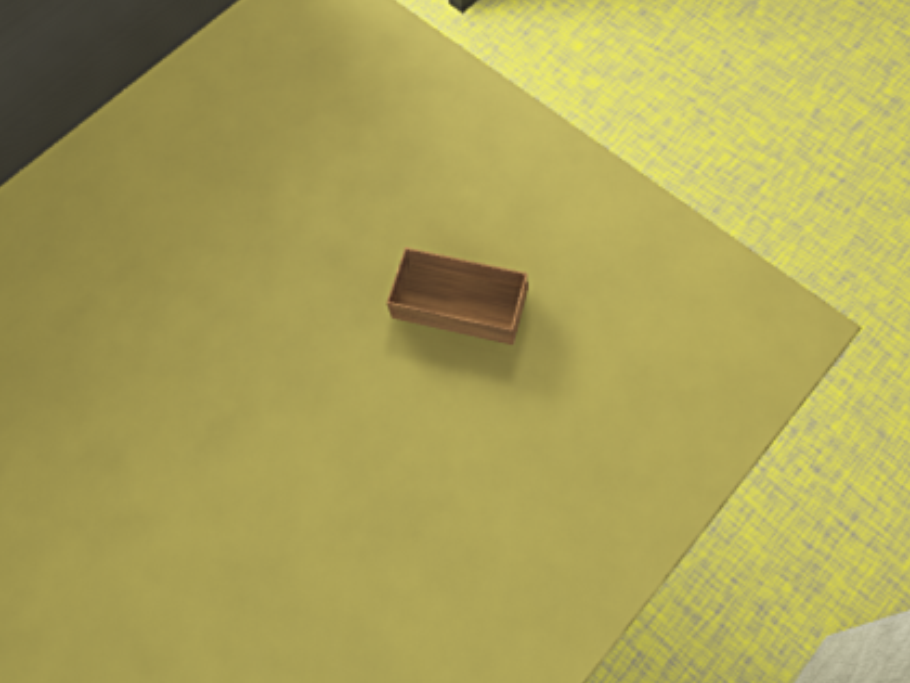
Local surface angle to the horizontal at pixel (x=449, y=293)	0 deg
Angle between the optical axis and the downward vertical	22 deg
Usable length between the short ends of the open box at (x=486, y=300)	10.0 cm
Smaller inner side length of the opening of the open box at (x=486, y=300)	4.8 cm
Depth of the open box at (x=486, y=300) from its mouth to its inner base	2.9 cm
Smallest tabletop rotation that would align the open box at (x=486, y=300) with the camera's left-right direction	15 deg
